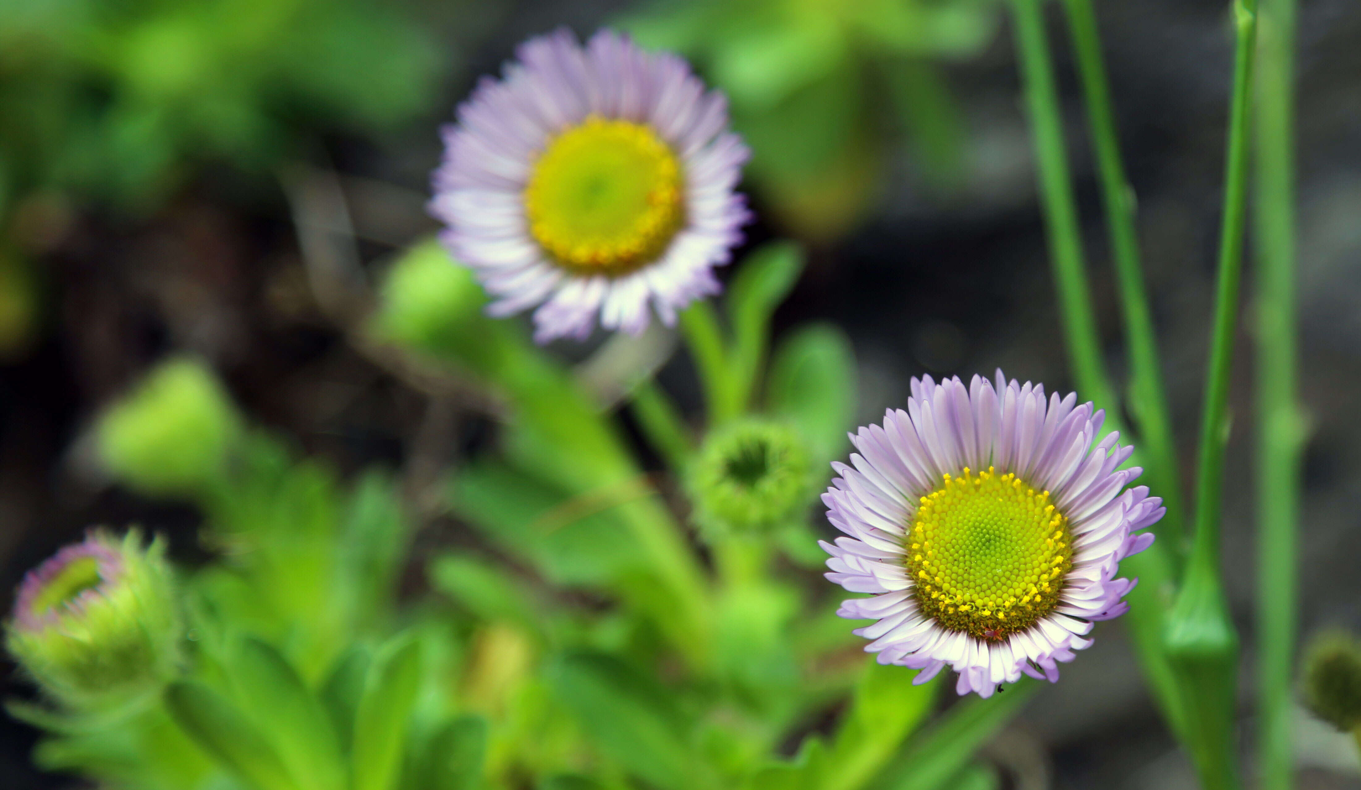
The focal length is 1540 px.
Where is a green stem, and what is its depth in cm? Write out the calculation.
Pixel: (711, 360)
Edges: (694, 303), (726, 421)
Size in the image = sqrt((726 - 694)**2 + (421 - 303)**2) = 122 px
Physical size ~ 1.3 cm
Depth = focal length * physical size / size in the image = 1540 * 1.3 / 122 = 16.4 cm
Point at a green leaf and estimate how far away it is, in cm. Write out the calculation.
Pixel: (539, 529)
Edges: (453, 481), (637, 566)
Size in the image = sqrt((637 - 453)**2 + (566 - 481)**2) = 203 px
Physical size ~ 2.4 cm
Depth = focal length * physical size / size in the image = 1540 * 2.4 / 203 = 18.2 cm
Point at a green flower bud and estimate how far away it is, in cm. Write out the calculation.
Pixel: (169, 429)
Edges: (116, 477), (221, 384)
Size in the image = sqrt((221 - 116)**2 + (477 - 384)**2) = 140 px
Physical size ~ 1.7 cm
Depth = focal length * physical size / size in the image = 1540 * 1.7 / 140 = 18.7 cm
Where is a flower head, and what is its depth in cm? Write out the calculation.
Pixel: (985, 531)
Edges: (839, 613), (1130, 452)
Size in the image = sqrt((1130 - 839)**2 + (613 - 452)**2) = 333 px
Physical size ~ 2.6 cm
Depth = focal length * physical size / size in the image = 1540 * 2.6 / 333 = 12.0 cm
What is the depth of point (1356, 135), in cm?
19.8
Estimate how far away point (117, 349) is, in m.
0.235
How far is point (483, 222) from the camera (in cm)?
15.9
